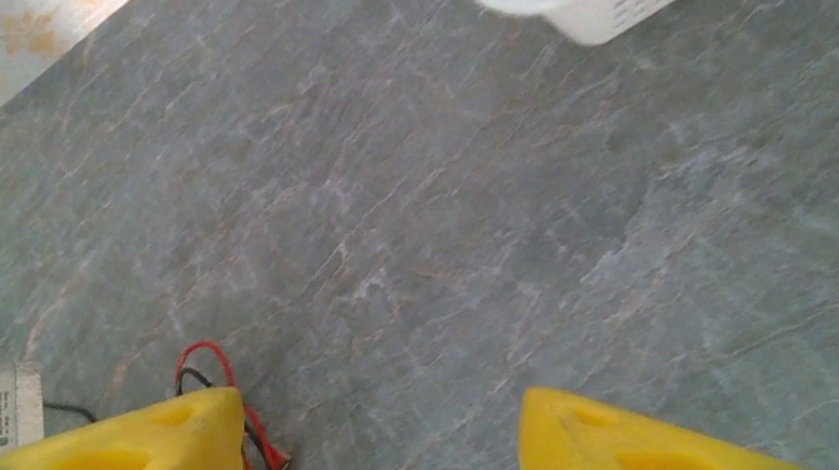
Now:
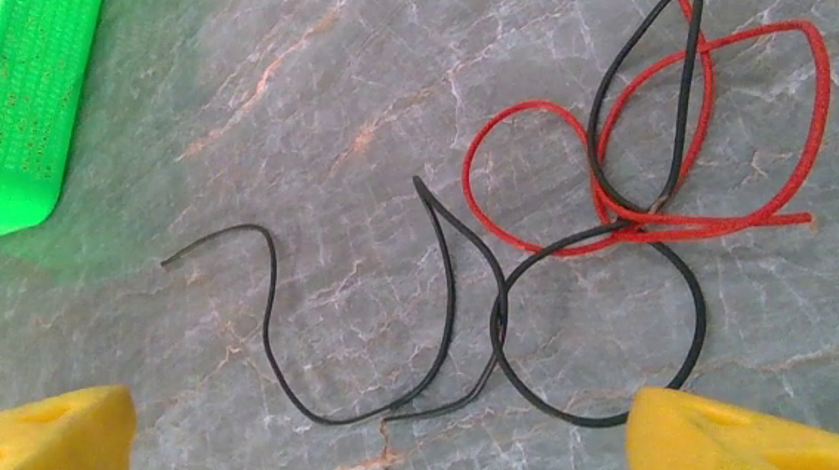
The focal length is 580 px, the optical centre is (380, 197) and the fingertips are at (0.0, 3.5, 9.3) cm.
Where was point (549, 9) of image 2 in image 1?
[227, 254]
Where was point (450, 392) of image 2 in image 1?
out of view
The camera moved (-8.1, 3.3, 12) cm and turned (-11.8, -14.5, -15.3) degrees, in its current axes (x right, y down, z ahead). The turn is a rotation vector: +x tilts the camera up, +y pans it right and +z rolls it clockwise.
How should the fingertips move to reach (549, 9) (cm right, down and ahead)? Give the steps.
Match in image 1: (227, 254)
Lens distortion: small
Without the rotation = (227, 254) rotated by (11.8, 14.5, 15.3) degrees = (382, 113)
Shift in x = 382 - 549 = -167 px
Pixels from centre = 382 - 380 = 2 px
Depth = (focal length * move right - pixels from centre * move ahead) / shift = (580 * (-8.1) - 2 * 12) / (-167) = (-4698 - 24) / (-167) = -4722 / (-167) = 28.3 cm
Right of the camera = (x - centre x) * depth / focal length = (549 - 380) * 28.3 / 580 = 8.2 cm
Down from the camera = (y - centre y) * depth / focal length = (9 - 197) * 28.3 / 580 = -9.2 cm
Offset = (right, down, depth) - fingertips = (8.2, -9.2, 28.3) - (0.0, 3.5, 9.3) = (8.2, -12.7, 19.0) cm
Between the fingers? no
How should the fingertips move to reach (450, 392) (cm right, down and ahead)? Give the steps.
Match in image 1: out of view, so can't triangulate
Depth: about 25.7 cm
Right of the camera = (x - centre x) * depth / focal length = (450 - 380) * 25.7 / 580 = 3.1 cm
Down from the camera = (y - centre y) * depth / focal length = (392 - 197) * 25.7 / 580 = 8.6 cm
Offset = (right, down, depth) - fingertips = (3.1, 8.6, 25.7) - (0.0, 3.5, 9.3) = (3.1, 5.1, 16.4) cm
Between the fingers? no
